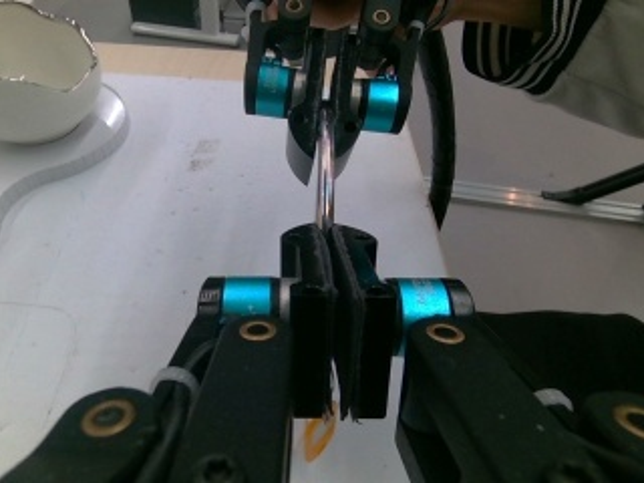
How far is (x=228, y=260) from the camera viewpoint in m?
0.333

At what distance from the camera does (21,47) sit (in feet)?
1.247

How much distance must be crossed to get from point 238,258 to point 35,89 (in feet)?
0.681

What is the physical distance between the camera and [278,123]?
461 millimetres

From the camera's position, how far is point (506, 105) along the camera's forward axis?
1817 mm

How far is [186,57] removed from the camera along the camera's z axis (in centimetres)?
56.1

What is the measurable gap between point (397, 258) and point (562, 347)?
0.187 metres

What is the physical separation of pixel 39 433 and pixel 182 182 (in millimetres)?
225

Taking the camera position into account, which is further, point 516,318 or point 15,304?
point 516,318

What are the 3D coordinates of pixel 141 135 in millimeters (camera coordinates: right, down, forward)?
(-180, -106, 422)

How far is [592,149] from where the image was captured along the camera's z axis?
5.473 ft

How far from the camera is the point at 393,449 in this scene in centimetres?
25.7

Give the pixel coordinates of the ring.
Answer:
(318, 439)

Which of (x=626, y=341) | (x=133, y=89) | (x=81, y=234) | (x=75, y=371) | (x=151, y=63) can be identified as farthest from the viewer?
(x=151, y=63)

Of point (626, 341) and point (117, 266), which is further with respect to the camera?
point (626, 341)

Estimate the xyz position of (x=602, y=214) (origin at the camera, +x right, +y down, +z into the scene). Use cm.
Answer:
(86.7, -8.5, 143.3)

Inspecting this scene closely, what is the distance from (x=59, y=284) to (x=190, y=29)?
2.085 m

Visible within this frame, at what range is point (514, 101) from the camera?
1847 millimetres
